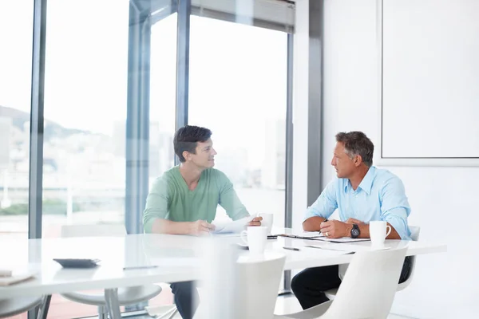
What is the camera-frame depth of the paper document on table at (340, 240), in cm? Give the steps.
Edges: (311, 237), (369, 241)
Real span across the line of sight: about 23.5 cm
Span in pixels = sqrt((369 - 311)^2 + (241 - 237)^2) = 58 px
Focal length: about 580 px
Depth = focal length * real span / span in pixels = 580 * 23.5 / 58 = 235.0 cm
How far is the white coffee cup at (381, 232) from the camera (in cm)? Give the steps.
Edges: (380, 220), (380, 246)
Real span across the line of sight: about 9.5 cm
Span in pixels = 246 - 220 = 26 px
Depth = focal length * real span / span in pixels = 580 * 9.5 / 26 = 211.9 cm
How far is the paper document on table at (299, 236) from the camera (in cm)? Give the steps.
Edges: (276, 234), (322, 237)
Real span across the line of sight: about 19.4 cm
Span in pixels = sqrt((322 - 276)^2 + (237 - 234)^2) = 46 px
Depth = focal length * real span / span in pixels = 580 * 19.4 / 46 = 244.6 cm
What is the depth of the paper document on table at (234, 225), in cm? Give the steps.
Edges: (214, 226), (255, 217)
Real span across the line of sight: about 16.9 cm
Span in pixels = sqrt((255 - 214)^2 + (226 - 217)^2) = 42 px
Depth = focal length * real span / span in pixels = 580 * 16.9 / 42 = 233.4 cm
